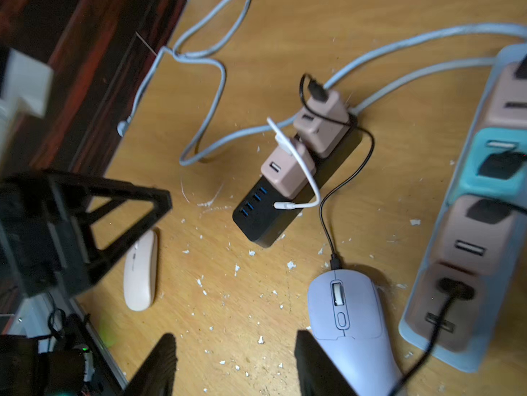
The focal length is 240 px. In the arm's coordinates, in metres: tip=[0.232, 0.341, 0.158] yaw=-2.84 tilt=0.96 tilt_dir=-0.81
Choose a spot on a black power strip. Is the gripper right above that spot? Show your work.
Black power strip: at (259, 220)
Spot straight below the gripper: (321, 326)
Gap right in the picture ~ -0.052 m
Gap up in the picture ~ 0.095 m
Picture right, in the arm's axes = (cos(yaw), sin(yaw)) = (cos(-2.84), sin(-2.84)) = (-0.955, -0.297)
Picture up, in the arm's axes = (-sin(yaw), cos(yaw)) = (0.297, -0.955)
Move = gap right * picture right + gap up * picture up = -0.052 * (-0.955, -0.297) + 0.095 * (0.297, -0.955) = (0.078, -0.075) m
New position = tip + move = (0.232, 0.341) + (0.078, -0.075) = (0.310, 0.266) m
Length of the move = sqrt(0.078**2 + (-0.075)**2) = 0.108 m
Lined up (within 0.02 m)? 0.108 >= 0.02, so no
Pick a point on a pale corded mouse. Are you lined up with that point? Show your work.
Pale corded mouse: at (346, 313)
Spot straight below the gripper: (321, 326)
Gap right in the picture ~ 0.020 m
Gap up in the picture ~ 0.011 m
Picture right, in the arm's axes = (cos(yaw), sin(yaw)) = (cos(-2.84), sin(-2.84)) = (-0.955, -0.297)
Picture up, in the arm's axes = (-sin(yaw), cos(yaw)) = (0.297, -0.955)
Move = gap right * picture right + gap up * picture up = 0.020 * (-0.955, -0.297) + 0.011 * (0.297, -0.955) = (-0.016, -0.016) m
New position = tip + move = (0.232, 0.341) + (-0.016, -0.016) = (0.216, 0.325) m
Length of the move = sqrt((-0.016)**2 + (-0.016)**2) = 0.023 m
Lined up (within 0.02 m)? 0.023 >= 0.02, so no
